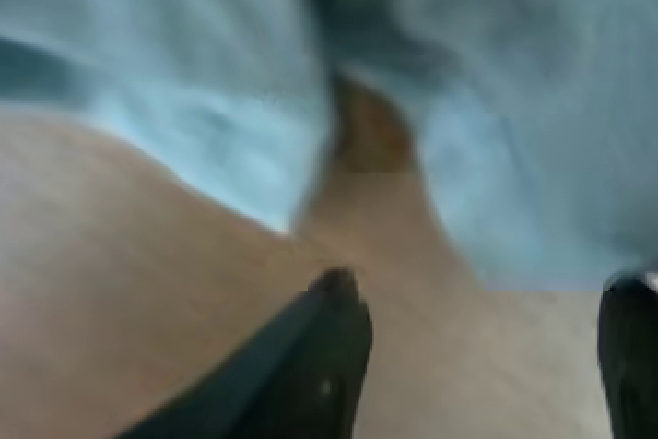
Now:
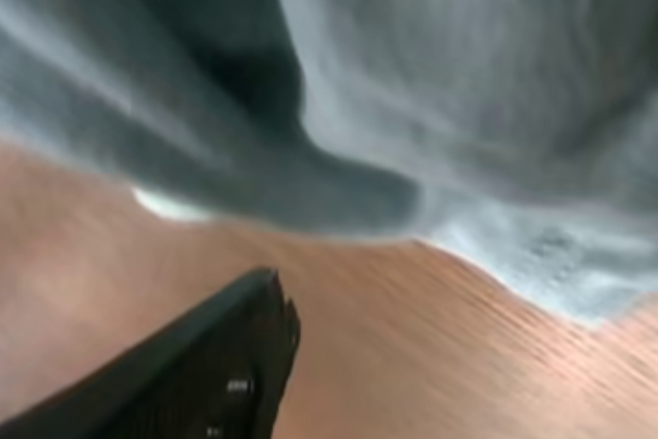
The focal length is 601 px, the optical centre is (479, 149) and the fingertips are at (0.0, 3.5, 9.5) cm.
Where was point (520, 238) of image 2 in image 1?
[170, 116]
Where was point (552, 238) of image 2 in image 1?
[204, 118]
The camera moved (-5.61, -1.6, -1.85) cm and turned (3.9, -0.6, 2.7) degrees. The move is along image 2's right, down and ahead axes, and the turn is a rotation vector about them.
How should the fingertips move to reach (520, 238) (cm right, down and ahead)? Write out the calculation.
Match in image 1: (170, 116)
Lens distortion: small
With the camera's turn undone = (170, 116) rotated by (-3.9, 0.6, -2.7) degrees = (178, 171)
Disparity in x = 178 − 520 = -342 px
Pixels from centre = 178 − 479 = -301 px
Depth = (focal length × move right − pixels from centre × move ahead) ÷ disparity = (601 × (-5.61) − (-301) × (-1.85)) ÷ (-342) = (-3371.61 − 556.85) ÷ (-342) = -3928.46 ÷ (-342) = 11.5 cm
Right of the camera = (x − centre x) × depth ÷ focal length = (520 − 479) × 11.5 ÷ 601 = 0.8 cm
Down from the camera = (y − centre y) × depth ÷ focal length = (238 − 149) × 11.5 ÷ 601 = 1.7 cm
From the fingertips = (right, down, depth) − fingertips = (0.8, 1.7, 11.5) − (0.0, 3.5, 9.5) = (0.8, -1.8, 2.0) cm
Between the fingers? no
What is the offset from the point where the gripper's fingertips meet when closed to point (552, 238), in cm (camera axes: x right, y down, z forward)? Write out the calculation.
Match in image 1: (204, 118)
Lens distortion: small
With the camera's turn undone = (204, 118) rotated by (-3.9, 0.6, -2.7) degrees = (212, 172)
Disparity in x = 212 − 552 = -340 px
Pixels from centre = 212 − 479 = -267 px
Depth = (focal length × move right − pixels from centre × move ahead) ÷ disparity = (601 × (-5.61) − (-267) × (-1.85)) ÷ (-340) = (-3371.61 − 493.95) ÷ (-340) = -3865.56 ÷ (-340) = 11.4 cm
Right of the camera = (x − centre x) × depth ÷ focal length = (552 − 479) × 11.4 ÷ 601 = 1.4 cm
Down from the camera = (y − centre y) × depth ÷ focal length = (238 − 149) × 11.4 ÷ 601 = 1.7 cm
From the fingertips = (right, down, depth) − fingertips = (1.4, 1.7, 11.4) − (0.0, 3.5, 9.5) = (1.4, -1.8, 1.9) cm
Between the fingers? no
